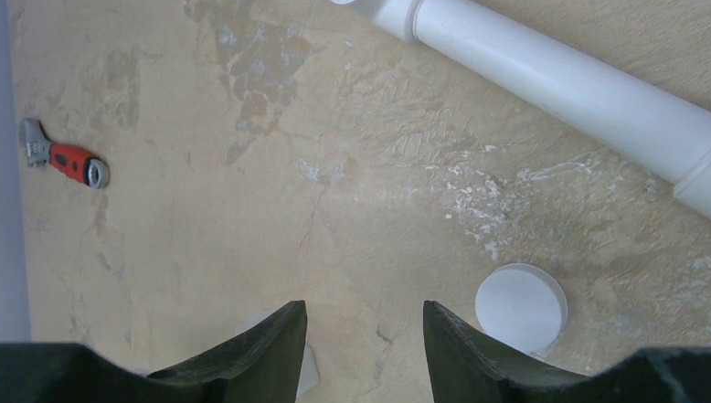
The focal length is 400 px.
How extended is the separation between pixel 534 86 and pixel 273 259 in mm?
209

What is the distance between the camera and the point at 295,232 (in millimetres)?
276

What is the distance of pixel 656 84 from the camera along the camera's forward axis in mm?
151

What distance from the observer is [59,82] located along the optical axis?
513mm

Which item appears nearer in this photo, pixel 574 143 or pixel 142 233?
pixel 574 143

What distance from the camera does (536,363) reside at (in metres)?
0.08

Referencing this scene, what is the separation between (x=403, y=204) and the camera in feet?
0.73

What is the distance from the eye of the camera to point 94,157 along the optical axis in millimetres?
454

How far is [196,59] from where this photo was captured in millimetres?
332

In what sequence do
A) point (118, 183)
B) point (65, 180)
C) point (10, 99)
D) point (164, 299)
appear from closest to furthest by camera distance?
point (164, 299), point (118, 183), point (65, 180), point (10, 99)

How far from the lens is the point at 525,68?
0.15 meters

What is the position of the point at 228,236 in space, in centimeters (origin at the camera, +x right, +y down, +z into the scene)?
(-10.1, 2.8, 32.1)

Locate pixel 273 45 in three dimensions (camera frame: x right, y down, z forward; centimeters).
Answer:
(-5.7, -10.9, 27.8)

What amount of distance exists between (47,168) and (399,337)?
57.0 centimetres

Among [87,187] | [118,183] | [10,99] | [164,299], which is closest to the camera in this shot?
[164,299]

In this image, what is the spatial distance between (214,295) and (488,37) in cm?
29.0

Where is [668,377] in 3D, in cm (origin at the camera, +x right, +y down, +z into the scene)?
(2.5, 1.4, 3.1)

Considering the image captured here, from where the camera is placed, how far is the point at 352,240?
247 mm

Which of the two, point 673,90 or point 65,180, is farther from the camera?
point 65,180

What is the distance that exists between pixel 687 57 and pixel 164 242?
1.311 ft

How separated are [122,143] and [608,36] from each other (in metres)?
0.44

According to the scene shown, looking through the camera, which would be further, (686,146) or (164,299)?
(164,299)
